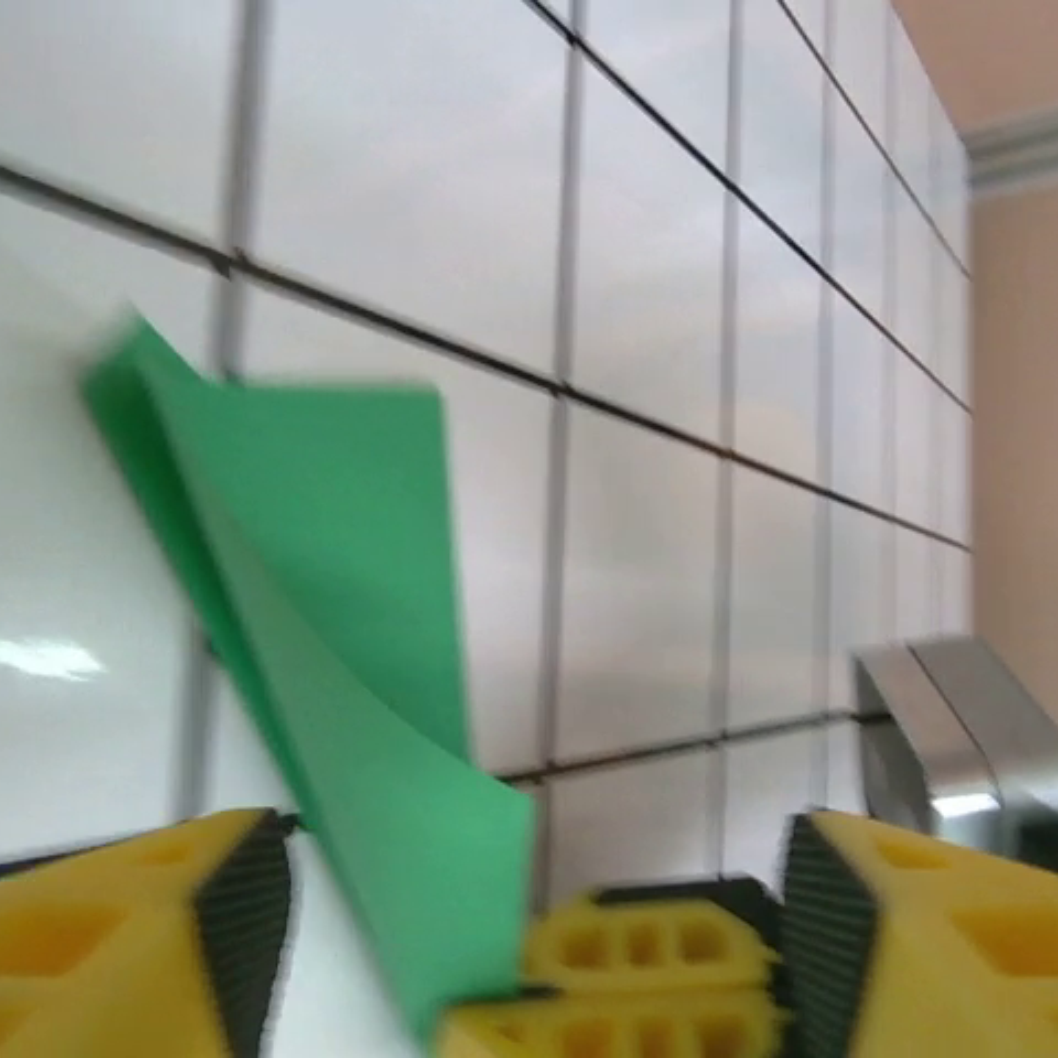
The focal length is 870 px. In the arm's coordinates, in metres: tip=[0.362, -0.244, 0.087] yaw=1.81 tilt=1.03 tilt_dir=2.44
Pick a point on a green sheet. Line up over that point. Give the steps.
Green sheet: at (296, 505)
Where the gripper would land: (147, 767)
Gap right in the image ≈ 0.027 m
Gap up in the image ≈ 0.044 m
Image right, in the arm's axes = (cos(yaw), sin(yaw)) = (cos(1.81), sin(1.81)) = (-0.237, 0.972)
Image up, in the arm's axes = (-sin(yaw), cos(yaw)) = (-0.972, -0.237)
Move = gap right × image right + gap up × image up = 0.027 × (-0.237, 0.972) + 0.044 × (-0.972, -0.237) = (-0.049, 0.016) m
Target = tip + move = (0.362, -0.244) + (-0.049, 0.016) = (0.313, -0.228) m
Distance to move = √((-0.049)² + 0.016²) = 0.052 m
Lined up before moving (within 0.02 m)? 0.052 ≥ 0.02, so no
